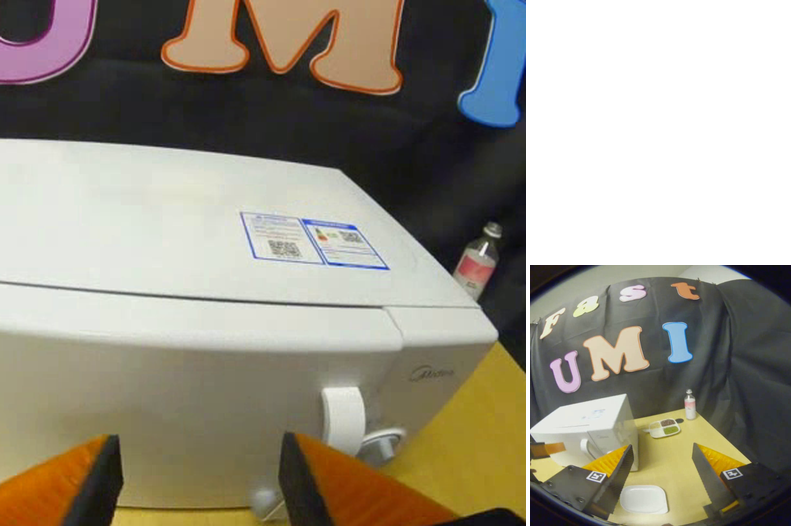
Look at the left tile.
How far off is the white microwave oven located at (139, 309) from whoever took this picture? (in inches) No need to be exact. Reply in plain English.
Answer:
The distance between the lens and the white microwave oven located at (139, 309) is 7 inches.
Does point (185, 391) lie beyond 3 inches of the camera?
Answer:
Yes.
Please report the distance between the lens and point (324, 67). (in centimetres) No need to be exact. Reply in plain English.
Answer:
From the viewpoint of this photo, point (324, 67) is 54 centimetres away.
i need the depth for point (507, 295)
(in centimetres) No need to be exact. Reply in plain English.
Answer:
Looking through the camera, point (507, 295) is about 84 centimetres away.
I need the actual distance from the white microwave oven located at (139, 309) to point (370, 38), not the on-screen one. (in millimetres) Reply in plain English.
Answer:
Measured in 3D, the distance from the white microwave oven located at (139, 309) to point (370, 38) is 568 millimetres.
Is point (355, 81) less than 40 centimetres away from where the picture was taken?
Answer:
No.
